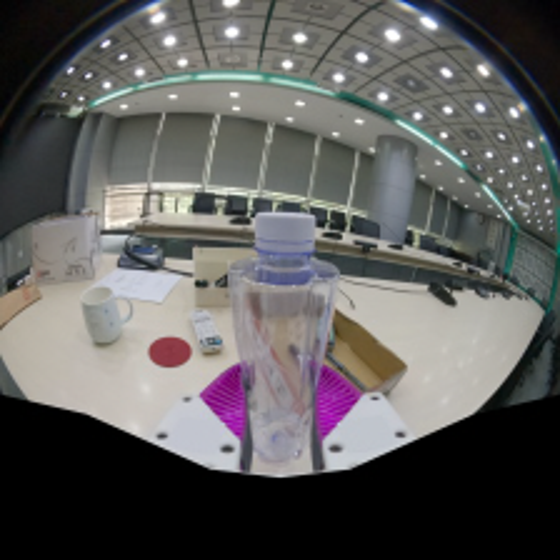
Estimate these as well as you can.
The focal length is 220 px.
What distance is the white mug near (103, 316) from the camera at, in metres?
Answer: approximately 0.305 metres
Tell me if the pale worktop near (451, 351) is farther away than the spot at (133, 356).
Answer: yes
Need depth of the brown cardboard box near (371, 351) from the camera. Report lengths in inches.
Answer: approximately 16.6 inches
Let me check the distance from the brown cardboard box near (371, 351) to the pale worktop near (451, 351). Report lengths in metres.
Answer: approximately 0.356 metres
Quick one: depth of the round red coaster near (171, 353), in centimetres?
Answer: approximately 36.9 centimetres
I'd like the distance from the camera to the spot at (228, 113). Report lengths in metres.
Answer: approximately 3.919 metres
